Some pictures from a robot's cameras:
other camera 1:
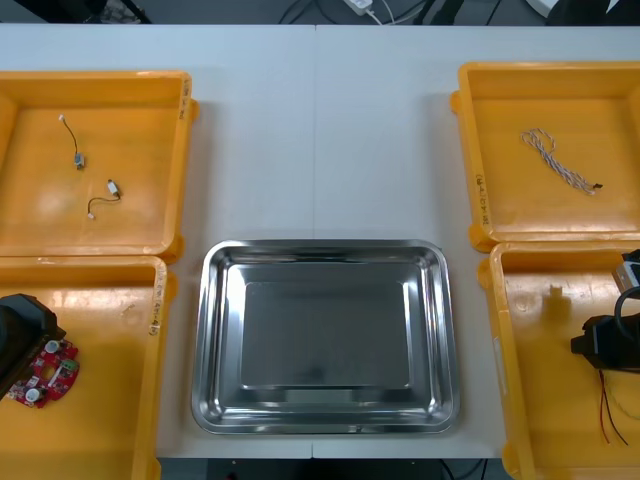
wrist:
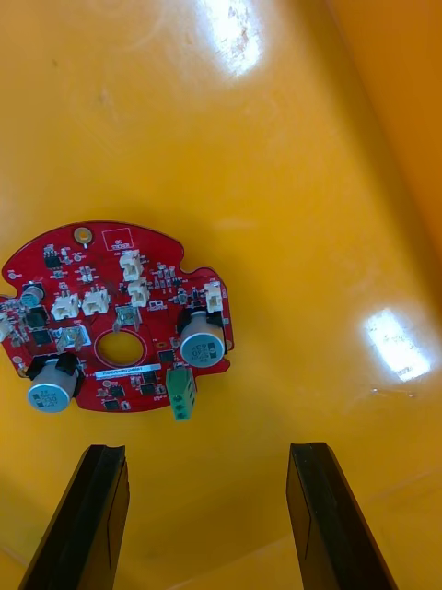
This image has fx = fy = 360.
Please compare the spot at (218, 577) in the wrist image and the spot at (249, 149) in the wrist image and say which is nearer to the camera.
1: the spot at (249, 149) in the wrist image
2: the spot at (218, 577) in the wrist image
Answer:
1
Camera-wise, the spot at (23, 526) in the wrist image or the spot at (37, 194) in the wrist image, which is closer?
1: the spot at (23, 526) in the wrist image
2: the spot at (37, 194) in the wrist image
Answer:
2
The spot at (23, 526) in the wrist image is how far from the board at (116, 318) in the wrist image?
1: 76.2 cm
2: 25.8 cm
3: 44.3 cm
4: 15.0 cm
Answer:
4
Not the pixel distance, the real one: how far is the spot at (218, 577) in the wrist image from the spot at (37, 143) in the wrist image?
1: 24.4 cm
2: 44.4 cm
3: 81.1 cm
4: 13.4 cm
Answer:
1
